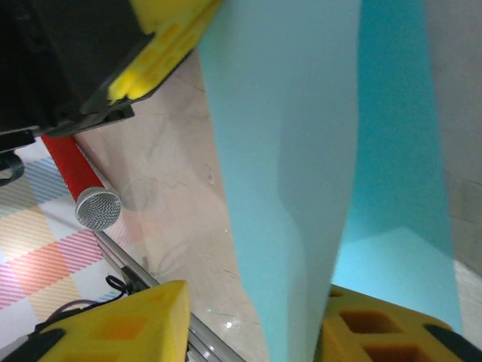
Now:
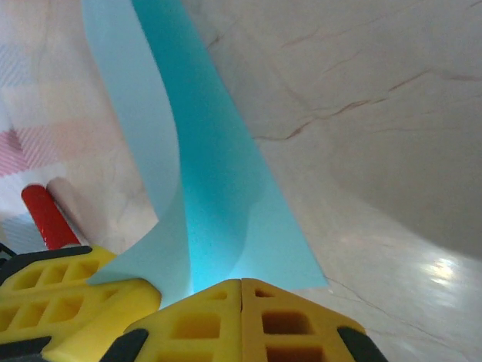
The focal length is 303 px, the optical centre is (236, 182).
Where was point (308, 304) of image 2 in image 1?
on the gripper
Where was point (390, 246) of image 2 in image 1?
out of view
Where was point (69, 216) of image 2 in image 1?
[92, 157]
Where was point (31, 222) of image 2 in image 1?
[53, 167]
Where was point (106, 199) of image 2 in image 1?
[135, 129]
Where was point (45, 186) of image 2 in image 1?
hidden
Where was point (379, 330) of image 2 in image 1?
out of view
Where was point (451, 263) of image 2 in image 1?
out of view
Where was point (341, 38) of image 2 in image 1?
out of view
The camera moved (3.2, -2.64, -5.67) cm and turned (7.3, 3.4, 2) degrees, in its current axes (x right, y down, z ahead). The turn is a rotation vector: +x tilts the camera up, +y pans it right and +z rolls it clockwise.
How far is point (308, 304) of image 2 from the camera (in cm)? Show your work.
Match in image 1: it moves with the camera, so can't triangulate
Depth ≈ 7.3 cm
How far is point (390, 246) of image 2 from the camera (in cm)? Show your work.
Match in image 1: out of view, so can't triangulate
Depth ≈ 10.1 cm
